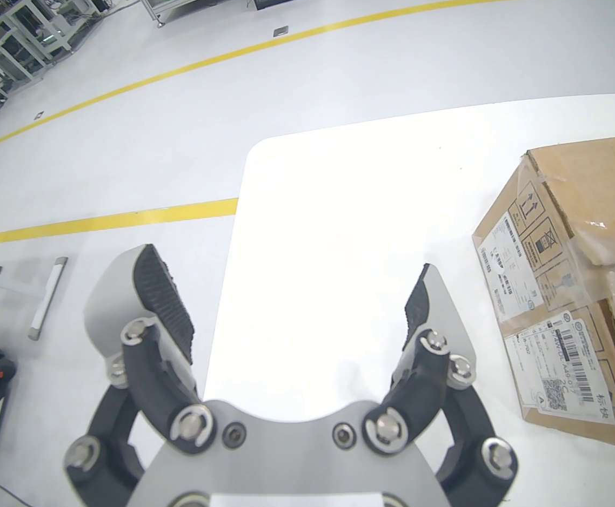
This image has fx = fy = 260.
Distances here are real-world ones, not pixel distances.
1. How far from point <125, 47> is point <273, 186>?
Approx. 3.338 m.
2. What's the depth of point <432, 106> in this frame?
Approx. 1.277 m.
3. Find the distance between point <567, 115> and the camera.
Approx. 0.417 m.
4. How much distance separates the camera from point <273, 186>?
Approx. 0.492 m.
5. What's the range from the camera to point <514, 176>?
Approx. 0.254 m.
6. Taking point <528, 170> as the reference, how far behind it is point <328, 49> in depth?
Approx. 1.410 m.
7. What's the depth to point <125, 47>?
Approx. 2.419 m.
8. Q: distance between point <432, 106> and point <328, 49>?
Approx. 0.852 m.
